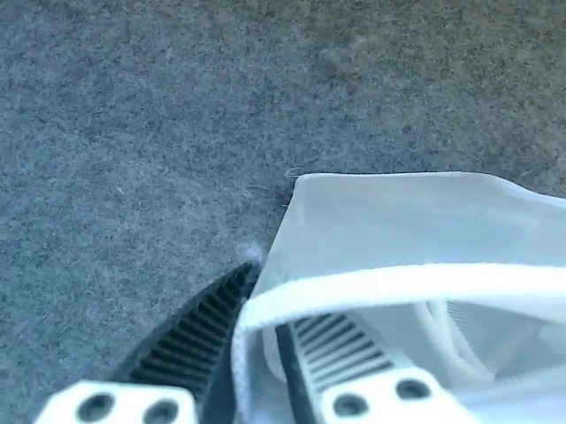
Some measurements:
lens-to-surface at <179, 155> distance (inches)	11.3
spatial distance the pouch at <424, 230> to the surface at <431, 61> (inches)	5.2
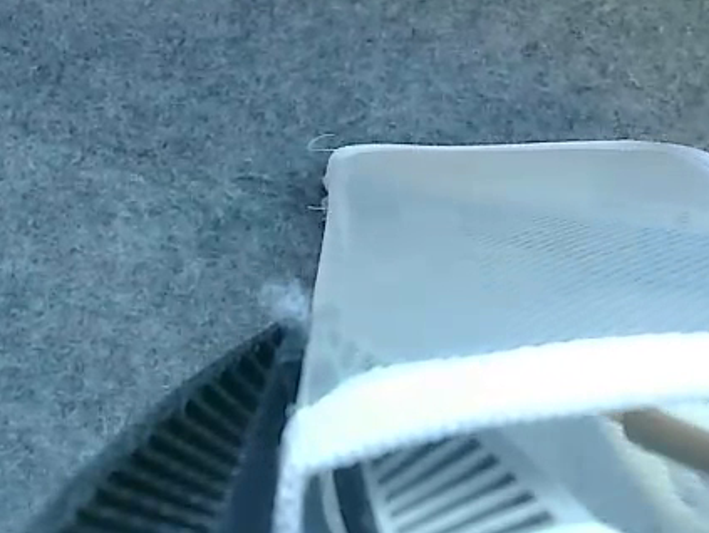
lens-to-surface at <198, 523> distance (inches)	3.4
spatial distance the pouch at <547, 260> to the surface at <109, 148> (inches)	6.6
